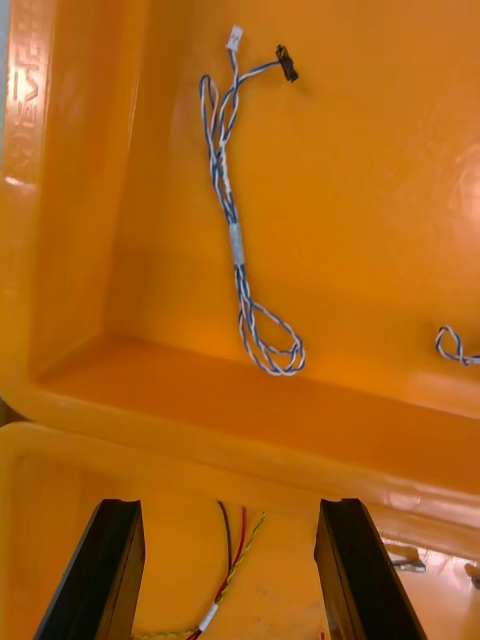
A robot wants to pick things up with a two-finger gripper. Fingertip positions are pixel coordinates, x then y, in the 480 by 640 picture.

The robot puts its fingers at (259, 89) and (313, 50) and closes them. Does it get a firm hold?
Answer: Yes

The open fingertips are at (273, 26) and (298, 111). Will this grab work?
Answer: Yes

